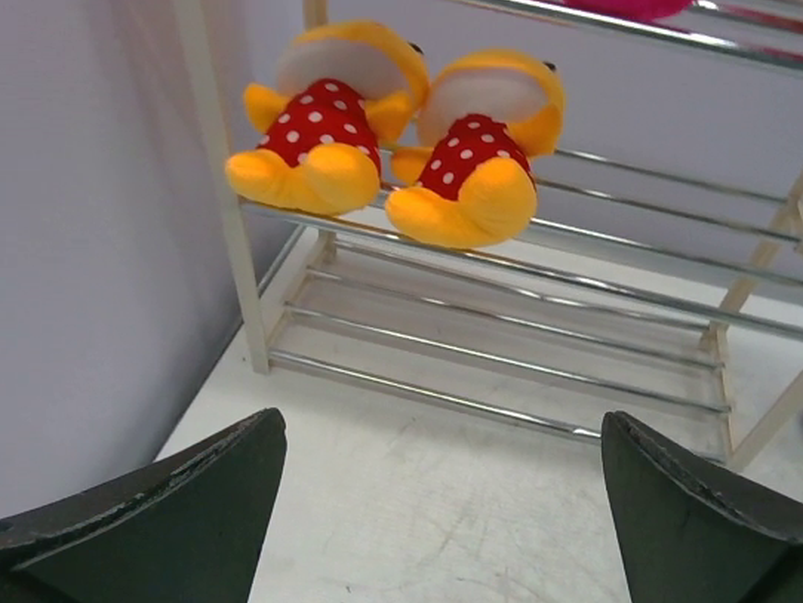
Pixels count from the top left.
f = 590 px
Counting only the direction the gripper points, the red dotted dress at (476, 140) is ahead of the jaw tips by 273 mm.
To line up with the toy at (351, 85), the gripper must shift left.
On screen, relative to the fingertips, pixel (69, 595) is lower.
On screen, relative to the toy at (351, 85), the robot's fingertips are lower.
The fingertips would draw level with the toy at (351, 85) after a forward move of 323 mm.
